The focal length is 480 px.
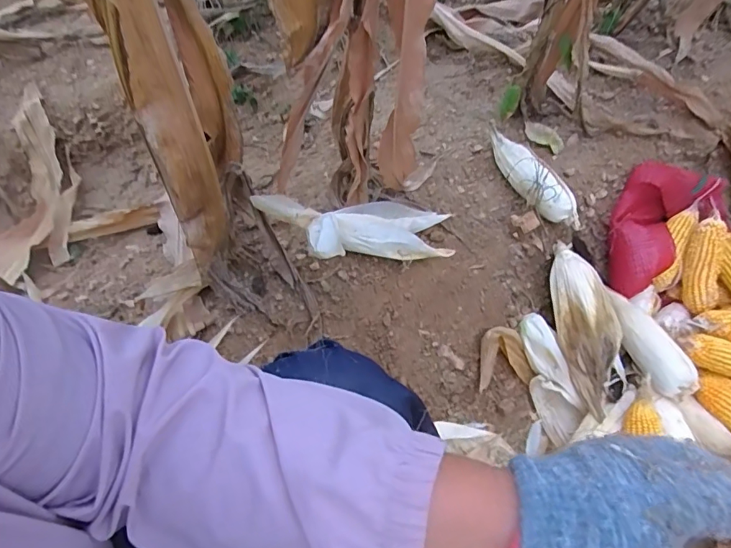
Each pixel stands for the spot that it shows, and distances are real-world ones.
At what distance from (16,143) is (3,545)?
1078mm

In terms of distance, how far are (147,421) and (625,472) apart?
0.752 feet

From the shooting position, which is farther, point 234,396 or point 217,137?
point 217,137

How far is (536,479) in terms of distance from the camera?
221mm

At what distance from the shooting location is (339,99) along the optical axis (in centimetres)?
76.6

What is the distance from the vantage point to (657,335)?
0.740 m

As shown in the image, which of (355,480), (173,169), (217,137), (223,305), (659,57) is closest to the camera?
(355,480)

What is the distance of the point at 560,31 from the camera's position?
2.740ft

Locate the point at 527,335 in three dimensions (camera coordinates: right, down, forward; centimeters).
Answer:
(26.2, 9.9, 78.0)

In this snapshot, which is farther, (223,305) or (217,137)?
(223,305)

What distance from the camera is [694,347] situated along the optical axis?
730mm

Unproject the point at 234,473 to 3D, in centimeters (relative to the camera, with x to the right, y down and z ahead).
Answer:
(-6.5, 9.9, 23.9)

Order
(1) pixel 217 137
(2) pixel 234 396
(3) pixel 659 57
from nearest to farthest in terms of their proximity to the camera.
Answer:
(2) pixel 234 396 < (1) pixel 217 137 < (3) pixel 659 57

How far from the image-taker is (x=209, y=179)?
496 mm

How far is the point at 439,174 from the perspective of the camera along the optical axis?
0.893 metres

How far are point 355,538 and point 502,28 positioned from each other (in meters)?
1.293

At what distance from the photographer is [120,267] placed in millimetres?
859

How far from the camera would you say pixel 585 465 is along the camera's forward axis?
0.736ft

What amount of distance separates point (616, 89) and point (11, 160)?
129.0cm

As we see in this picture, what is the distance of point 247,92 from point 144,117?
2.557 feet

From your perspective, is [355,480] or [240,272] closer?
[355,480]

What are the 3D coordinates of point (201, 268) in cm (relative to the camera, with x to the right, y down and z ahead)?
(-19.7, -0.7, 57.8)

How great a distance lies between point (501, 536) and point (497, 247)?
0.669 m
